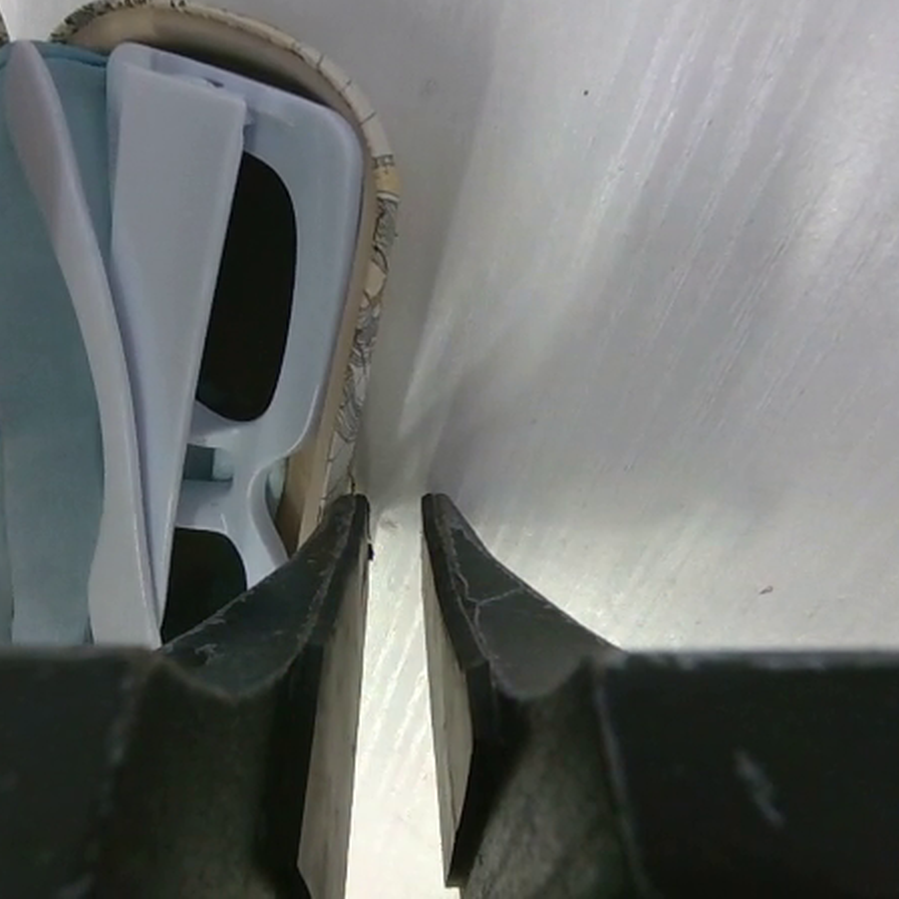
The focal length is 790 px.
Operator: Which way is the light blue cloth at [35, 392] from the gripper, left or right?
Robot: left
